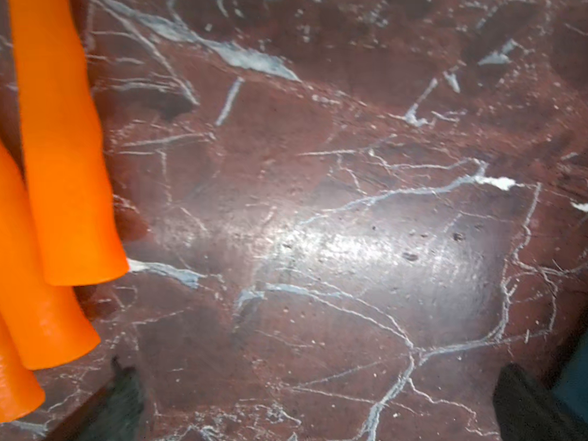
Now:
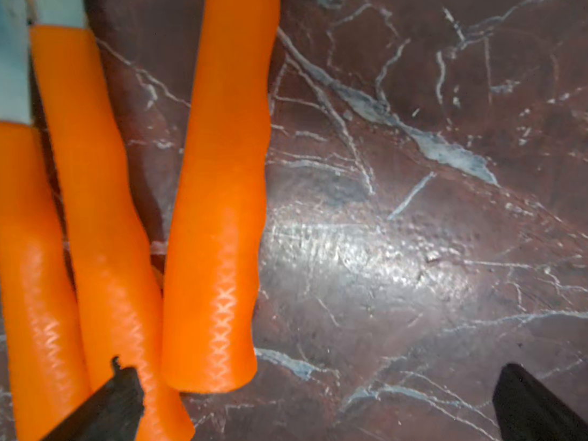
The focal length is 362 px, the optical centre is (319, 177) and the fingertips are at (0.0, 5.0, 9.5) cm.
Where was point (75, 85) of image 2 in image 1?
out of view
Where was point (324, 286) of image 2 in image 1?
[182, 195]
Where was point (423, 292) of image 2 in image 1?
[269, 187]
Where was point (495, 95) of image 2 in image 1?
[269, 2]
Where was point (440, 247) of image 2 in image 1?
[270, 143]
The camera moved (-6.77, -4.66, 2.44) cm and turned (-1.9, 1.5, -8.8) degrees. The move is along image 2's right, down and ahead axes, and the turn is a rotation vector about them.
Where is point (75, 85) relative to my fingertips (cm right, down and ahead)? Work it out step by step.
Match in image 1: out of view, so can't triangulate
Depth ≈ 9.5 cm
Right of the camera = (x − centre x) × depth / focal length = (75 − 319) × 9.5 / 362 = -6.4 cm
Down from the camera = (y − centre y) × depth / focal length = (85 − 177) × 9.5 / 362 = -2.4 cm
Offset = (right, down, depth) − fingertips = (-6.4, -2.4, 9.5) − (0.0, 5.0, 9.5) = (-6.4, -7.4, 0.0) cm
Is that point where the fingertips would close? no
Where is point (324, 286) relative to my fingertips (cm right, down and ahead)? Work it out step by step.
Match in image 1: (182, 195)
Lens distortion: small
Corrected for the turn = (182, 195) rotated by (1.9, -1.5, 8.8) degrees = (171, 161)
Shift in x = 171 − 324 = -153 px
Pixels from centre = 171 − 319 = -148 px
Depth = (focal length × move right − pixels from centre × move ahead) / shift = (362 × (-6.77) − (-148) × 2.44) / (-153) = (-2450.74 − (-361.12)) / (-153) = -2089.62 / (-153) = 13.7 cm
Right of the camera ≈ 0.2 cm
Down from the camera ≈ 3.9 cm
Offset = (right, down, depth) − fingertips = (0.2, 3.9, 13.7) − (0.0, 5.0, 9.5) = (0.2, -1.1, 4.2) cm
Is that point where the fingertips would close? no
